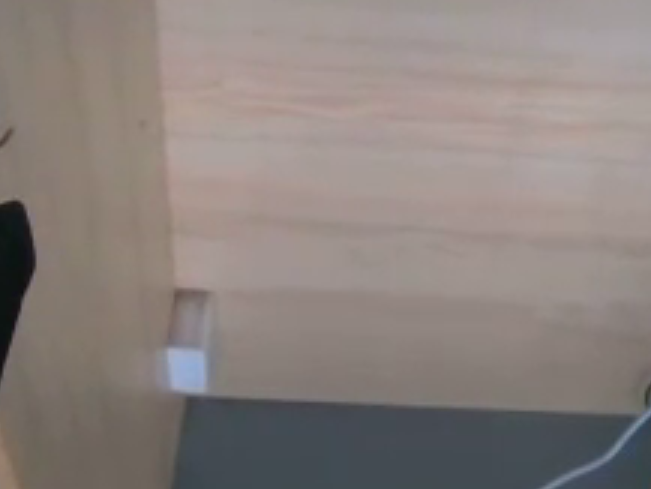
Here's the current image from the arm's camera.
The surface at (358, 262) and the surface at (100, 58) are 49.4 centimeters apart.
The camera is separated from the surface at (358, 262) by 107.0 centimeters.
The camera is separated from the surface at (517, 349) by 117.6 centimeters.
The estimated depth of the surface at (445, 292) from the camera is 110.3 centimeters.
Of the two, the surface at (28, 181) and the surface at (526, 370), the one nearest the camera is the surface at (28, 181).
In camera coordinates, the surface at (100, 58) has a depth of 62.6 centimeters.
